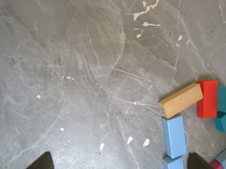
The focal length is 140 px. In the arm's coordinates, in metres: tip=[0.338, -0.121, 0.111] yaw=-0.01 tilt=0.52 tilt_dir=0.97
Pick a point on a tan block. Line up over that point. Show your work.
Tan block: at (181, 100)
Spot straight below the gripper: (95, 119)
Error right in the image ≈ 0.133 m
Error up in the image ≈ 0.019 m
Image right, in the arm's axes = (cos(yaw), sin(yaw)) = (cos(-0.01), sin(-0.01)) = (1.000, -0.010)
Image up, in the arm's axes = (-sin(yaw), cos(yaw)) = (0.010, 1.000)
Move = error right * image right + error up * image up = 0.133 * (1.000, -0.010) + 0.019 * (0.010, 1.000) = (0.133, 0.018) m
Goal = tip + move = (0.338, -0.121) + (0.133, 0.018) = (0.471, -0.103) m
Length of the move = sqrt(0.133^2 + 0.018^2) = 0.134 m
Lined up before the move (within 0.02 m)? 0.134 >= 0.02, so no
